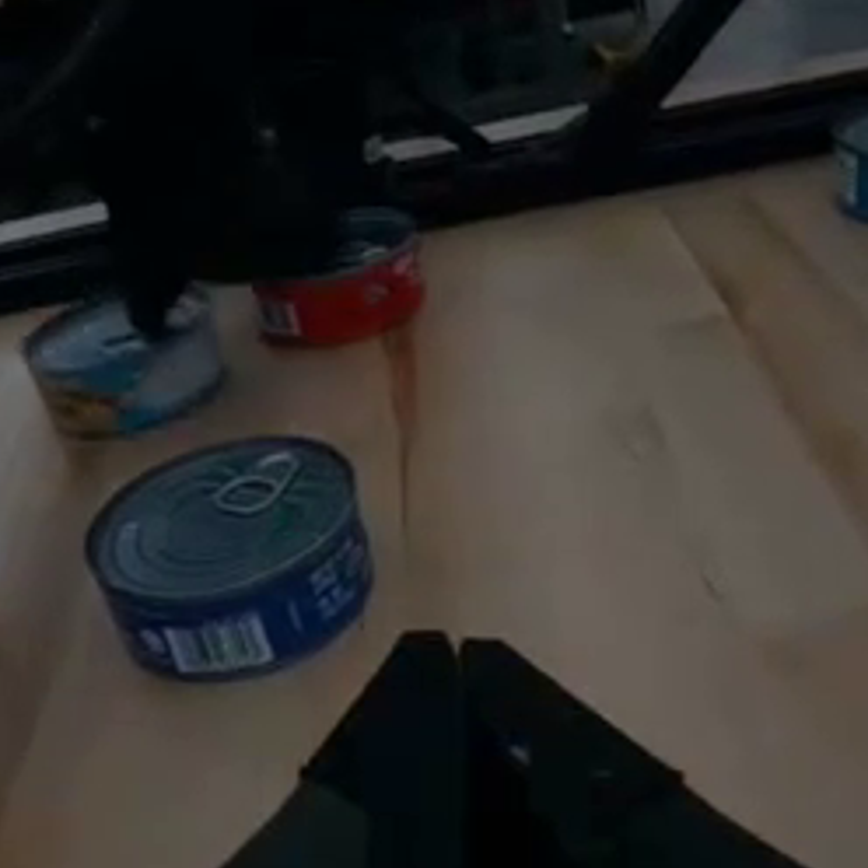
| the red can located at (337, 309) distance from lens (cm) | 49.4 |
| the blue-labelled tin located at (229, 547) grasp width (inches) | 3.0 |
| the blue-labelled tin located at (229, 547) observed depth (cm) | 33.0 |
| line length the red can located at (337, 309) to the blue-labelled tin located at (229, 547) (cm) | 19.3 |
